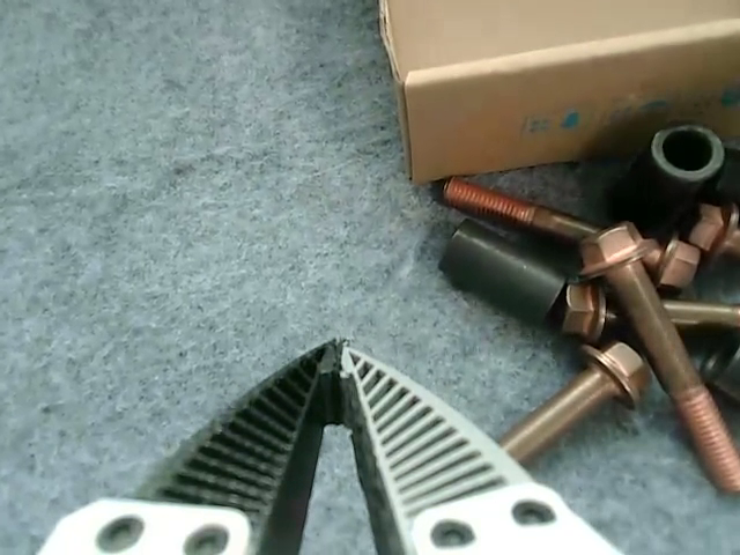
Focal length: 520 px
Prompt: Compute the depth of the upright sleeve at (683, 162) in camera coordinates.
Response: ~0.141 meters

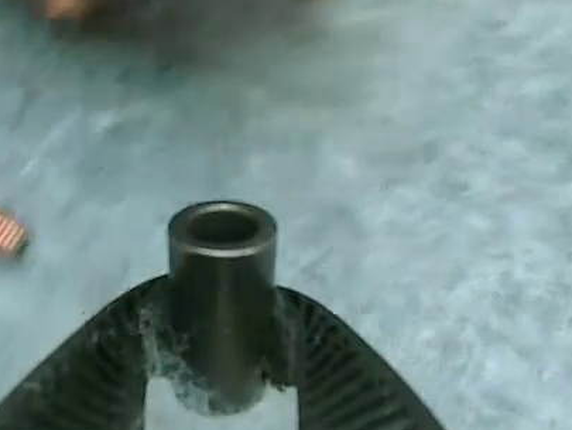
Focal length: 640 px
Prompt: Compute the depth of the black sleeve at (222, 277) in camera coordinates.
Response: ~0.101 meters

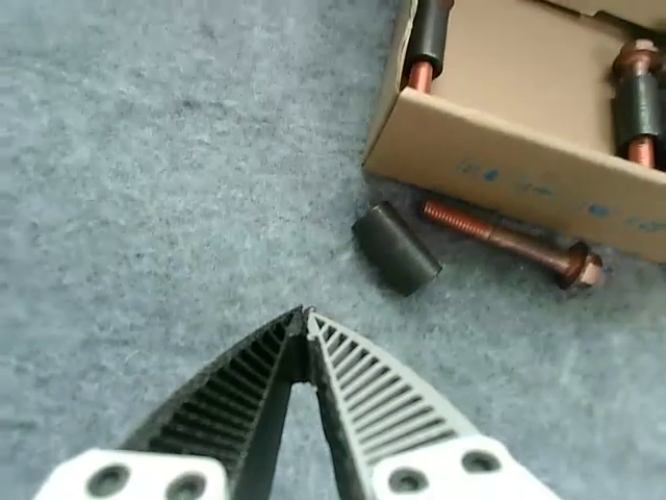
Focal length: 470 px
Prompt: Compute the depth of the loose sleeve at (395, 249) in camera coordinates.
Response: ~0.172 meters

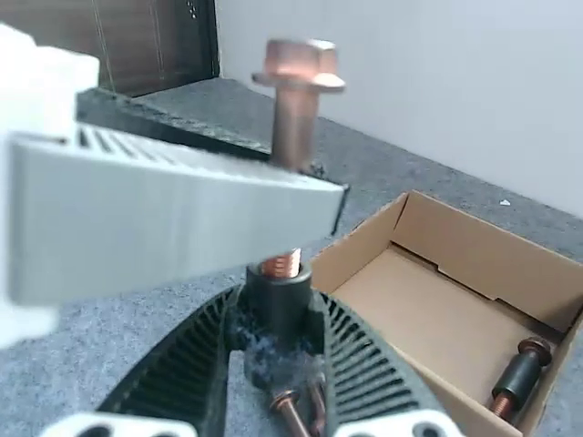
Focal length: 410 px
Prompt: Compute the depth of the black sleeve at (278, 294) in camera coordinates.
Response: ~0.103 meters

